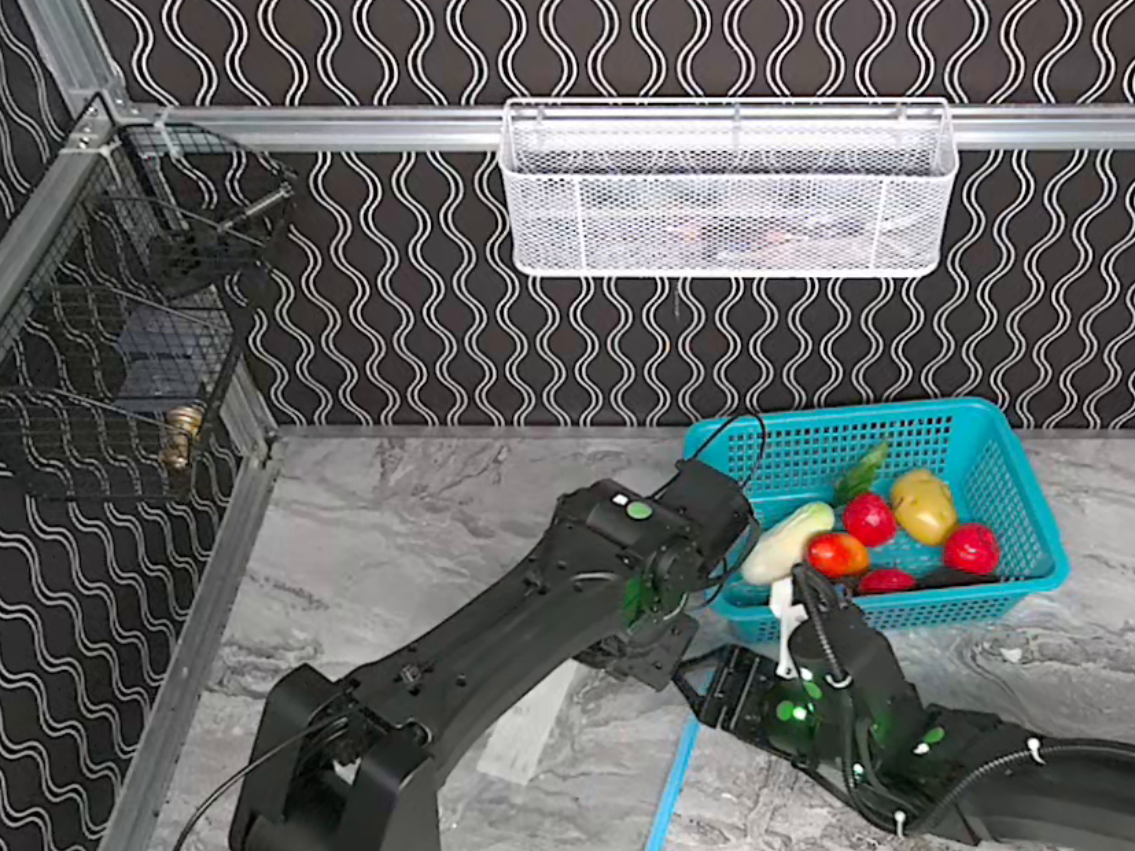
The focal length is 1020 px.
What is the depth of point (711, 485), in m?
0.715
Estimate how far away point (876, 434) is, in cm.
112.3
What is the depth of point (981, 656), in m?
1.041
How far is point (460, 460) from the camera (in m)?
1.208
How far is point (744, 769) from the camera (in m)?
0.960
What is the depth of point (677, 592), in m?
0.660
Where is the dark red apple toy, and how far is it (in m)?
(870, 520), 1.079 m
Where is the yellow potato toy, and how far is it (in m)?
(921, 505), 1.103 m
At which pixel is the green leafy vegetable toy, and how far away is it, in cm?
(858, 481), 111.6 cm
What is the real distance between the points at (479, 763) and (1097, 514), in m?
0.730
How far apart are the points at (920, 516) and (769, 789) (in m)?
0.344
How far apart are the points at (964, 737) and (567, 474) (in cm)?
65.8
